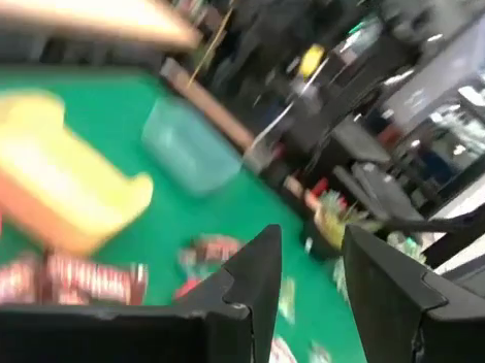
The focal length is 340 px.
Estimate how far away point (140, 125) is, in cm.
55.1
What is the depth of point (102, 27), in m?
0.698
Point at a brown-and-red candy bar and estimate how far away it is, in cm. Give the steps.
Pixel: (110, 284)
Edge pixels: (48, 272), (146, 286)
Size in the image = √((146 - 48)² + (286 - 272)²) = 99 px
Real size ≈ 8.4 cm
Distance = focal length · real size / size in the image = 340 · 8.4 / 99 = 28.8 cm
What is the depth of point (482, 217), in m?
0.650
